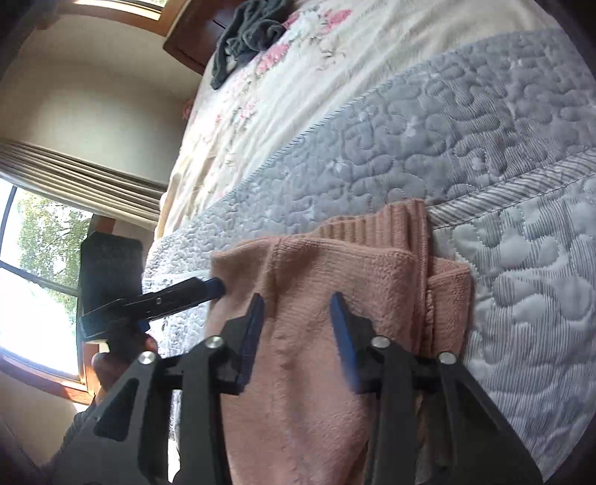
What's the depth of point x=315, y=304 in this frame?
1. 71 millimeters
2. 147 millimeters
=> 2
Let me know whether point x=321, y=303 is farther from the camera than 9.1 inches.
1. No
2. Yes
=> 1
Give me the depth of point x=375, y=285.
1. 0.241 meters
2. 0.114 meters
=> 2
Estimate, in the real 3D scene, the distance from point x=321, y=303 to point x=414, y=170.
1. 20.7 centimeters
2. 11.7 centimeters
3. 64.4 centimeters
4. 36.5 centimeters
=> 2
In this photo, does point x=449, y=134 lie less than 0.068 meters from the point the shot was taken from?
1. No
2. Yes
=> 1
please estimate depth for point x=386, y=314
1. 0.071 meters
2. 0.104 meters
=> 2
